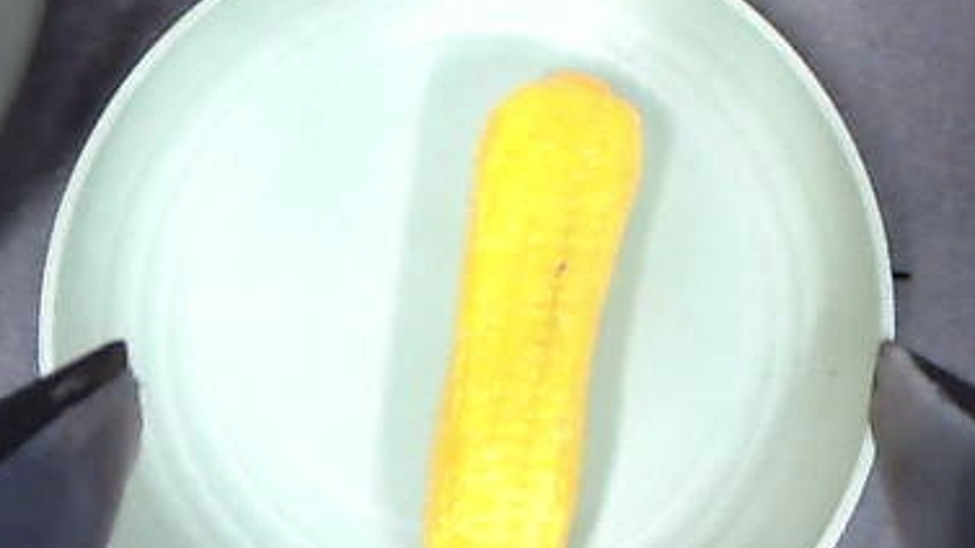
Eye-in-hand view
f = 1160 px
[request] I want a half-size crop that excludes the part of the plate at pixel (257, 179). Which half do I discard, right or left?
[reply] Left
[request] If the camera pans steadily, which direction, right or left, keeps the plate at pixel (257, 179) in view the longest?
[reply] Left
